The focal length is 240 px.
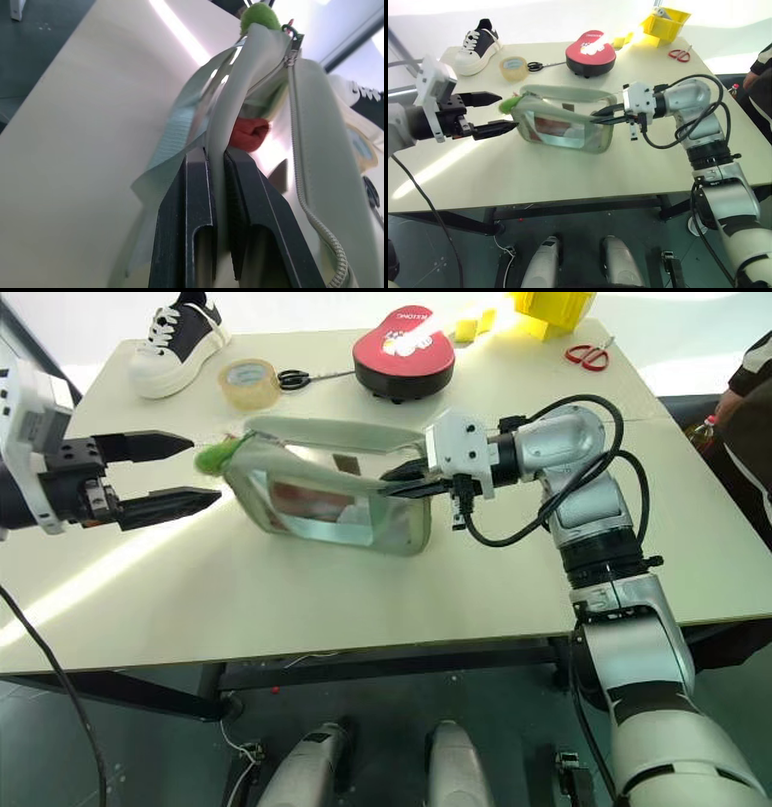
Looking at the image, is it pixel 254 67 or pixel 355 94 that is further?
pixel 355 94

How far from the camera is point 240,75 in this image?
0.102 metres

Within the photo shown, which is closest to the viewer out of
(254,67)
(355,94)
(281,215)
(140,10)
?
(281,215)

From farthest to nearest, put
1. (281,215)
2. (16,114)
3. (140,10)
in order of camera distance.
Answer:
1. (140,10)
2. (16,114)
3. (281,215)

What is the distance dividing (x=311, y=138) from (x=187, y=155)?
0.069 m

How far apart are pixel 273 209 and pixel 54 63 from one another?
0.281 metres

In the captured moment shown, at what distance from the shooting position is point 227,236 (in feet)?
0.234

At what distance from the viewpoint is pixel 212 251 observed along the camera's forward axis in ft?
0.202

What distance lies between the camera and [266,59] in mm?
125

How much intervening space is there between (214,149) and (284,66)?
0.089 metres

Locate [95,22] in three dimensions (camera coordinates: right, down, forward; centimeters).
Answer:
(-13.6, -17.4, 33.7)

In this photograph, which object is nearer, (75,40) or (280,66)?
(280,66)

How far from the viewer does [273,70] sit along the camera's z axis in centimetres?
13.8

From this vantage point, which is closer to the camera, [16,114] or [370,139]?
[16,114]

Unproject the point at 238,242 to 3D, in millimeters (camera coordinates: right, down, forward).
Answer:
(13, 27, 64)

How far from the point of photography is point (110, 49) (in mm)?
318

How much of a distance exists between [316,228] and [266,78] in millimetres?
90

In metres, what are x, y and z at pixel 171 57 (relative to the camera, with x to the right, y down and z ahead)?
(-0.030, -0.139, 0.382)

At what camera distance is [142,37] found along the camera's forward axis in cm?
37.2

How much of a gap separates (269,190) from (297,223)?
0.011m

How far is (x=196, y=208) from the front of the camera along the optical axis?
0.061 meters

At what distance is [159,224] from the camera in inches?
2.40

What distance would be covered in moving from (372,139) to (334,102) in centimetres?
69.8
